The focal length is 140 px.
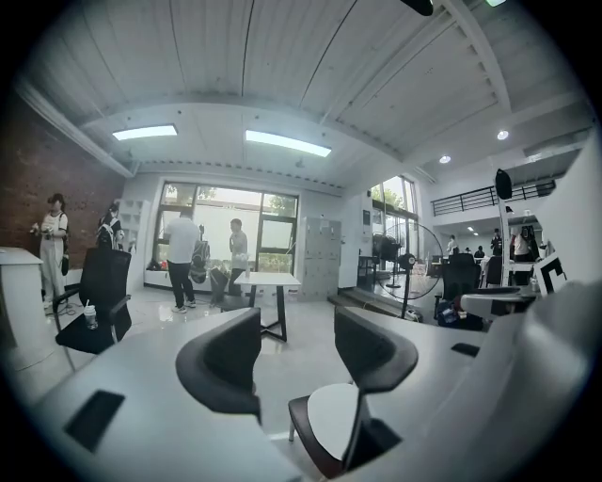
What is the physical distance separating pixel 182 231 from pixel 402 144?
3.99 m

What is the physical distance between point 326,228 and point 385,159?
2.02 metres

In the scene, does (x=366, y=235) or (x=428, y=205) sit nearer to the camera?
(x=366, y=235)

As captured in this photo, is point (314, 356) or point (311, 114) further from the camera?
point (311, 114)

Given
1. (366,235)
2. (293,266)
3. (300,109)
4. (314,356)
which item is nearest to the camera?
(314,356)

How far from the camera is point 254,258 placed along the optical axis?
142.79 inches

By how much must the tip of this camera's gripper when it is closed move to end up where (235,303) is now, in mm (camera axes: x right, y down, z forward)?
(-828, 790, 1506)

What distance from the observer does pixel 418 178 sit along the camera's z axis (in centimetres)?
605.2

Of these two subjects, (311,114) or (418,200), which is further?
(418,200)

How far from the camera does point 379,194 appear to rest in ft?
17.38

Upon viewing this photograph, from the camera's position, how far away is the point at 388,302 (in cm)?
243.8

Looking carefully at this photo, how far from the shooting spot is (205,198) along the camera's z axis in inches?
127.53

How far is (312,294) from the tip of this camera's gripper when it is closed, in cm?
338.3

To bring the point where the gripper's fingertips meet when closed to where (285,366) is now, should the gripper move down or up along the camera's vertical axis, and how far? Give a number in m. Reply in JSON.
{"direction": "down", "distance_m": 1.238}

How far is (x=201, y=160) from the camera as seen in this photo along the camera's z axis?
2.68 m

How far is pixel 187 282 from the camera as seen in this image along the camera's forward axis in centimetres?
202.1

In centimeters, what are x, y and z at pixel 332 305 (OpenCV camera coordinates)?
(70.9, 152.8, 295.3)

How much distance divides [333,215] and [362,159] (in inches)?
71.66

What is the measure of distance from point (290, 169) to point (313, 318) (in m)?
3.24

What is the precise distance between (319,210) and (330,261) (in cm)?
149.4

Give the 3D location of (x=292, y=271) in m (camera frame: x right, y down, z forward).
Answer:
(-0.241, 0.978, 3.943)

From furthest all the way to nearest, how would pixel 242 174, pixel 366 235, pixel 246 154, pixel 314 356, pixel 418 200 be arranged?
pixel 418 200
pixel 366 235
pixel 242 174
pixel 246 154
pixel 314 356

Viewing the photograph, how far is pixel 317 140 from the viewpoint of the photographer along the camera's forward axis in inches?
87.91

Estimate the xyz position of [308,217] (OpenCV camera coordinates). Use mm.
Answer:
(174, -446, 3304)

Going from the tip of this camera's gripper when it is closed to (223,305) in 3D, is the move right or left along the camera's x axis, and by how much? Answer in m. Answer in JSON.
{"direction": "left", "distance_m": 0.932}

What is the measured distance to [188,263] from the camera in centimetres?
197.5

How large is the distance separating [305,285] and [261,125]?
10.647 feet
